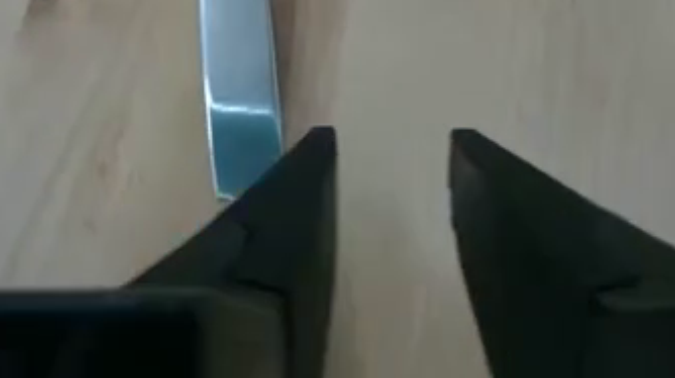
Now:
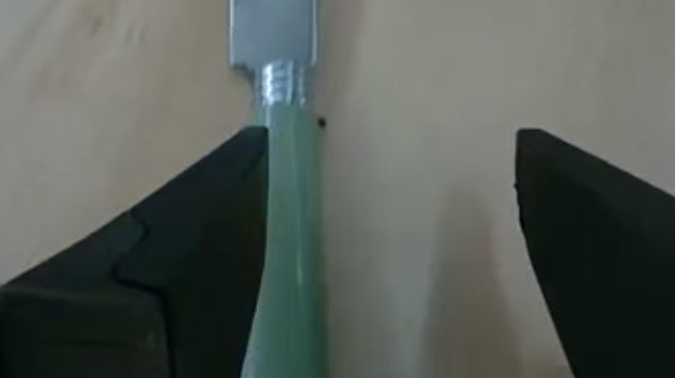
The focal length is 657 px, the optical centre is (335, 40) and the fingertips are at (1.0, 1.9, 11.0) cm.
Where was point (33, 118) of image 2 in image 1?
[63, 261]
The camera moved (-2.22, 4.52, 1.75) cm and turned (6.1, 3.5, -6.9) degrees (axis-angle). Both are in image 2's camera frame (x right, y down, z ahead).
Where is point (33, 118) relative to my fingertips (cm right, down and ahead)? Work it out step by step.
Same point in image 1: (63, 261)
Lens distortion: small
Corrected for the turn = (63, 261) rotated by (-6.1, -3.5, 6.9) degrees = (-29, 310)
Shift in y = 310 - 118 = 192 px
Pixels from centre = 310 - 40 = 270 px
Depth = (focal length * move down - pixels from centre * move ahead) / shift = (657 * 4.52 - 270 * 1.75) / 192 = (2969.64 - 472.5) / 192 = 2497.14 / 192 = 13.0 cm
Right of the camera = (x - centre x) * depth / focal length = (33 - 335) * 13.0 / 657 = -6.0 cm
Down from the camera = (y - centre y) * depth / focal length = (118 - 40) * 13.0 / 657 = 1.5 cm
From the fingertips = (right, down, depth) - fingertips = (-6.0, 1.5, 13.0) - (1.0, 1.9, 11.0) = (-7.0, -0.4, 2.0) cm
Would closing now pinch that exact spot? no
